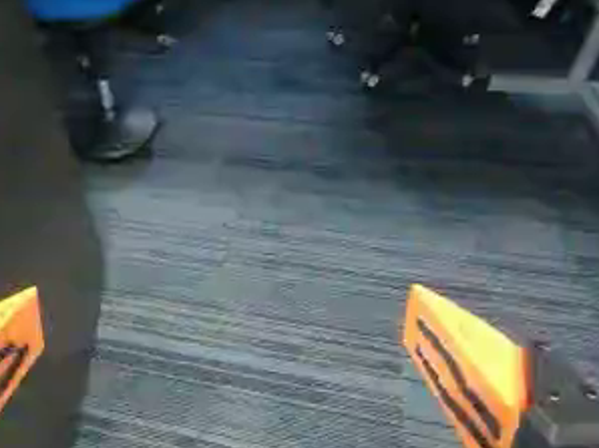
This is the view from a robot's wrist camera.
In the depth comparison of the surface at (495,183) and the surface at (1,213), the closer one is the surface at (1,213).
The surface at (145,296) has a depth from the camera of 118 cm.
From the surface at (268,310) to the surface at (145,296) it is 31 cm.
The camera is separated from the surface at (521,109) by 185 cm.
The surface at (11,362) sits 16 cm from the camera.
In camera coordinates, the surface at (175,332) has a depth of 112 cm.
